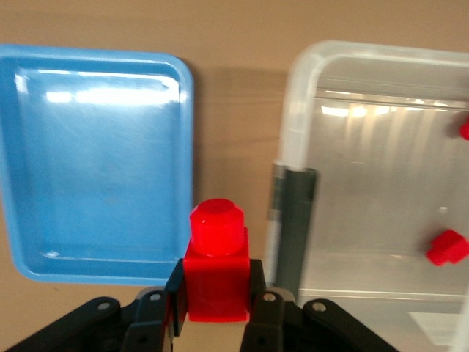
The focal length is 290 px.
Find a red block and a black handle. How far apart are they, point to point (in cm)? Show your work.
Red block: at (217, 257), depth ≈ 13.3 cm
Black handle: at (293, 220), depth ≈ 25.5 cm
Gap in the image plane ≈ 6.0 cm
Depth gap = 25.5 − 13.3 = 12.2 cm
Total distance = √(gap in the image plane² + depth gap²) = √(6.0² + 12.2²) = 13.6 cm
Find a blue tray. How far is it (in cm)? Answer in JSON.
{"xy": [94, 162], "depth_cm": 40.8}
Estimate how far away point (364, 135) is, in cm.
40.6
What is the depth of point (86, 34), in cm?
36.4
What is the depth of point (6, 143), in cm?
37.8
